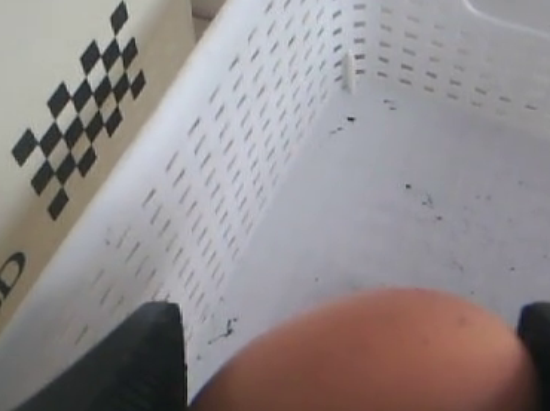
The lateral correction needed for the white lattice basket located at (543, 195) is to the right.
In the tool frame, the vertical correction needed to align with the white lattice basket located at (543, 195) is 1.0 inches down.
